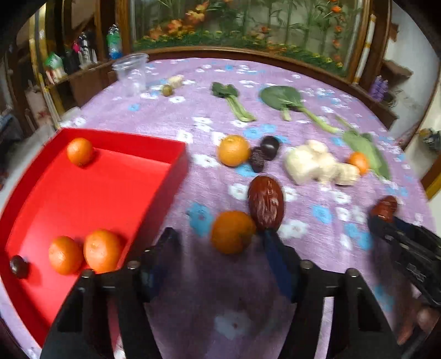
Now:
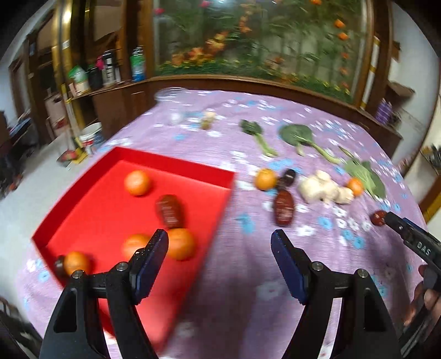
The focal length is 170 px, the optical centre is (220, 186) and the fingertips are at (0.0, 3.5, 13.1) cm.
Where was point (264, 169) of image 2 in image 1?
[232, 137]
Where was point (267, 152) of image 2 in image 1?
[241, 116]
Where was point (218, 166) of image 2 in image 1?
[172, 136]
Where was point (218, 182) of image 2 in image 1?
[160, 156]
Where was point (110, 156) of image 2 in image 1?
[57, 140]
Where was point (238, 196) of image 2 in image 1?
[193, 177]
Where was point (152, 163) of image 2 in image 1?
[91, 141]
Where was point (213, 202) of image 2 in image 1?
[147, 184]
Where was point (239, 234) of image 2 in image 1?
[188, 237]
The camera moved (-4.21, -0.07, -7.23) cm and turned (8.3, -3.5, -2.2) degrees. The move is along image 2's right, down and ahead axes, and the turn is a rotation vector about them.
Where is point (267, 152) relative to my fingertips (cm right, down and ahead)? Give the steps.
Match in image 1: (241, 116)
Lens distortion: too large to triangulate
Estimated depth ~ 31.1 cm
Right of the camera ~ 9.0 cm
Down from the camera ~ -6.5 cm
From the fingertips = (right, down, depth) - fingertips = (9.0, -6.5, 31.1) - (0.0, 3.5, 13.1) = (9.0, -10.0, 18.0) cm
Would closing now pinch that exact spot? no
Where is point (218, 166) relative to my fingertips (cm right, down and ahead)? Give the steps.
Match in image 1: (172, 136)
Lens distortion: too large to triangulate
Estimated depth ~ 28.1 cm
Right of the camera = (x - centre x) * depth / focal length = (218 - 220) * 28.1 / 170 = -0.3 cm
Down from the camera = (y - centre y) * depth / focal length = (166 - 186) * 28.1 / 170 = -3.3 cm
From the fingertips = (right, down, depth) - fingertips = (-0.3, -3.3, 28.1) - (0.0, 3.5, 13.1) = (-0.3, -6.8, 15.0) cm
Would closing now pinch that exact spot? no
